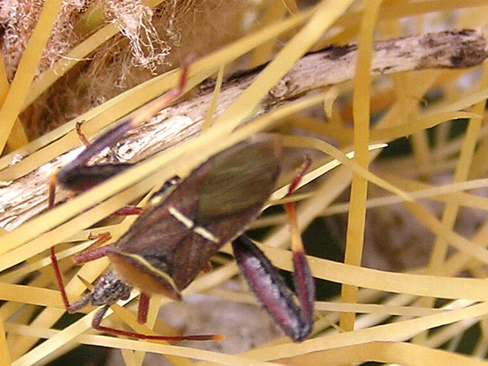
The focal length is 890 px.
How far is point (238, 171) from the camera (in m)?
0.061
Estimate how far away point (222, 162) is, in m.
0.060
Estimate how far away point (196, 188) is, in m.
0.061
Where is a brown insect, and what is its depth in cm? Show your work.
Location: (195, 233)
Endpoints: (50, 200), (302, 247)
Apparent size = sqrt((302 - 50)**2 + (247 - 200)**2) = 256 px
True size ~ 1.8 cm
Depth = focal length * true size / apparent size = 890 * 1.8 / 256 = 6.3 cm
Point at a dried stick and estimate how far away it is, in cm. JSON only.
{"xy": [181, 130], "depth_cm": 6.2}
